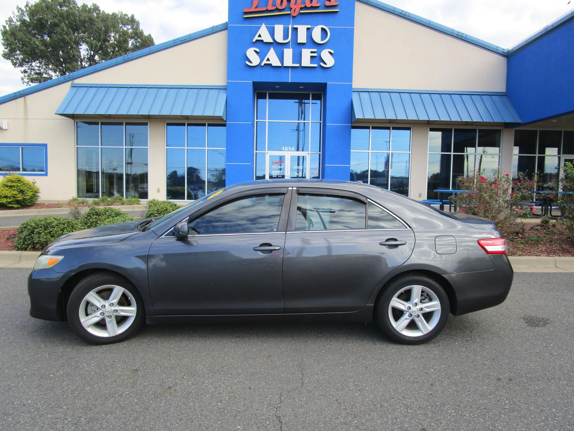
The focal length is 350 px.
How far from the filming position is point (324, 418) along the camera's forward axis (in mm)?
2395

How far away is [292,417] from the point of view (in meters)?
2.40

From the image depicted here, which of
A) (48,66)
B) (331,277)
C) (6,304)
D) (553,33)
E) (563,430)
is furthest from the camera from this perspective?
(48,66)

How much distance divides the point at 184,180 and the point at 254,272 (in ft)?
44.7

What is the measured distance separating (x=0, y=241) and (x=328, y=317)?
772cm

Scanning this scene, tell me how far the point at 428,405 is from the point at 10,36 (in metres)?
40.4

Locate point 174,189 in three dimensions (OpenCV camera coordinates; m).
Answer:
(-5.15, -1.17, 16.08)

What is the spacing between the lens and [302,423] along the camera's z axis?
92.1 inches

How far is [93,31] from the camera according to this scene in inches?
1250

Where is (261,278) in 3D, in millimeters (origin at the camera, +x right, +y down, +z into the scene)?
(-235, 587, 3299)

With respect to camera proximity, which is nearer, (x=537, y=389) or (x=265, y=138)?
(x=537, y=389)

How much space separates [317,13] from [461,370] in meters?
15.5

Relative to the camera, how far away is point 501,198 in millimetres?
7578

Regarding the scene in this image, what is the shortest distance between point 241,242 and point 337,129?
13.0 metres

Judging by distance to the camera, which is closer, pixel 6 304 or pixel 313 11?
pixel 6 304

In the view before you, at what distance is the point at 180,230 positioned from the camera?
3.26 meters

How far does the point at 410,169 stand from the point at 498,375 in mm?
14120

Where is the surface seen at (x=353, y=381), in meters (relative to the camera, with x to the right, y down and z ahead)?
(0.53, 1.33, 2.84)

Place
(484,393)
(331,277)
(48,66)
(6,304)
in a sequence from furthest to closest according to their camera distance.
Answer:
(48,66)
(6,304)
(331,277)
(484,393)

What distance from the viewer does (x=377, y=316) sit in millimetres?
3465

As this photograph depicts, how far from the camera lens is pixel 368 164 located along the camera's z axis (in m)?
16.0

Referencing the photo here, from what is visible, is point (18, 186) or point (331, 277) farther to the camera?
point (18, 186)

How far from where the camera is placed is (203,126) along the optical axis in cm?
1588
